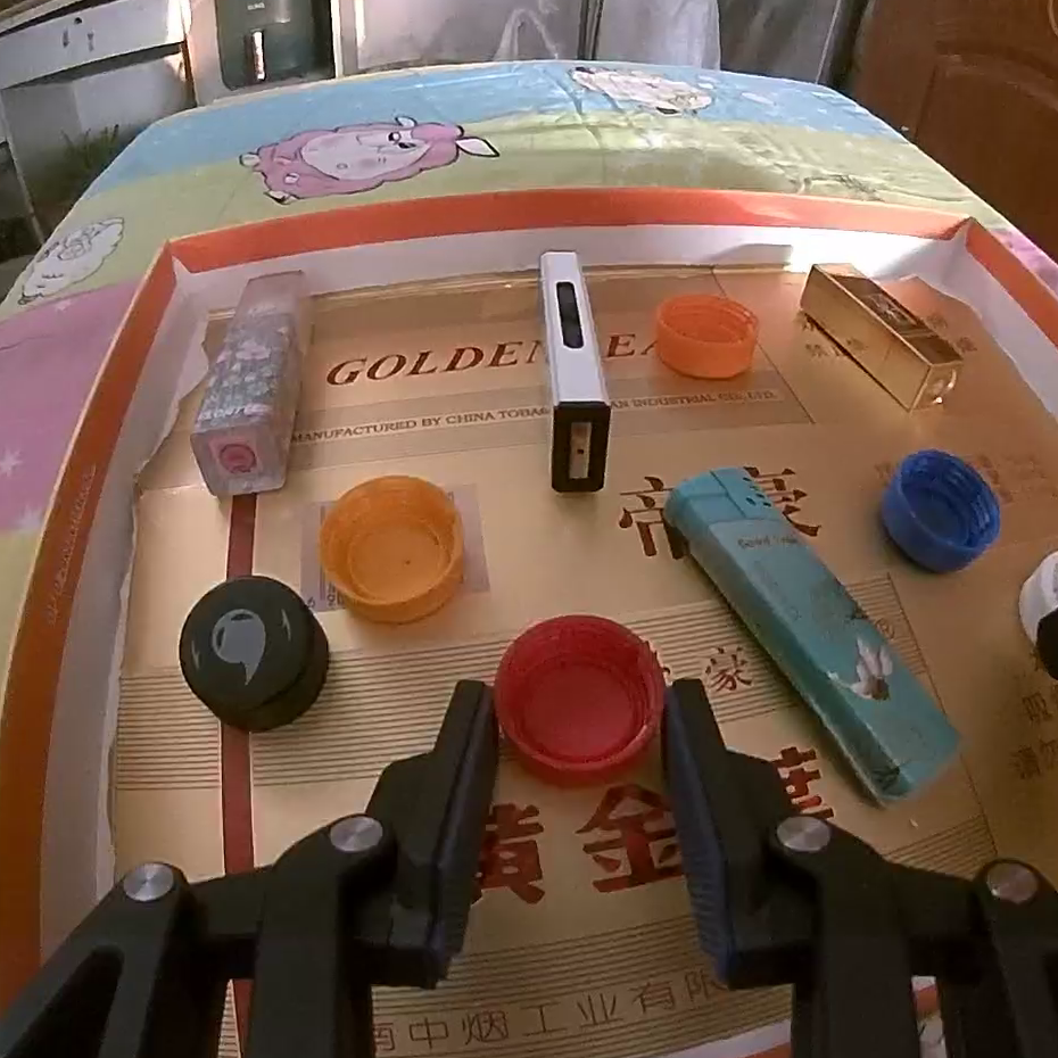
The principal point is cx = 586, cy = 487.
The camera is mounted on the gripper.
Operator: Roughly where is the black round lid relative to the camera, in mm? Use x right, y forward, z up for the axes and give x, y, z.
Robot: (-61, 118, -25)
